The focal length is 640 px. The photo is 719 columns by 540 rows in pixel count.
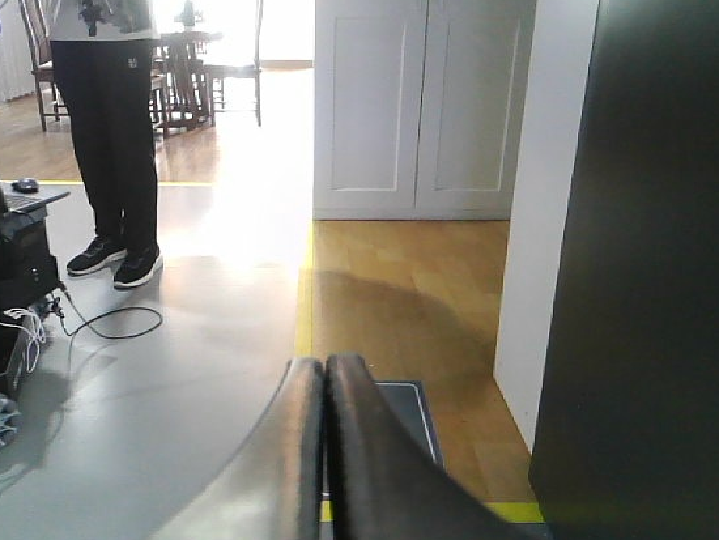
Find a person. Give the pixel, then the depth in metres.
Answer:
(111, 107), 2.103 metres

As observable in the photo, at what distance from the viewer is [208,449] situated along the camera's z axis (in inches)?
59.86

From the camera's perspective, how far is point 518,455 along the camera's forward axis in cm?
152.2

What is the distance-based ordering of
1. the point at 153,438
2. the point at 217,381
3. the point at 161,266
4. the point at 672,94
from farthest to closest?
the point at 161,266
the point at 217,381
the point at 153,438
the point at 672,94

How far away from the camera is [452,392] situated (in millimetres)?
1740

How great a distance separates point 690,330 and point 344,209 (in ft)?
7.14

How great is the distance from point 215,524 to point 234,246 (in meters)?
2.64

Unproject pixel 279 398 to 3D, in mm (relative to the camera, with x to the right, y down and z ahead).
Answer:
(-12, 20, 99)

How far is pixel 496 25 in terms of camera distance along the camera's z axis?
101.68 inches

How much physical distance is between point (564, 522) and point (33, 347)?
4.666 ft

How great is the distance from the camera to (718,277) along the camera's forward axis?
2.491ft

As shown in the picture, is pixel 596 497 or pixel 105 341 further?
pixel 105 341

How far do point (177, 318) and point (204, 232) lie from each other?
2.592 ft

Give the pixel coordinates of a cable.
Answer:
(114, 326)

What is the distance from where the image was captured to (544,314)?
1450 mm

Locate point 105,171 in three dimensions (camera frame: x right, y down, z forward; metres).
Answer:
(-0.924, -0.356, 2.274)

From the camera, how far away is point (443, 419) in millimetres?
1643

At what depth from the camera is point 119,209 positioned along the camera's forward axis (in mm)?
2378
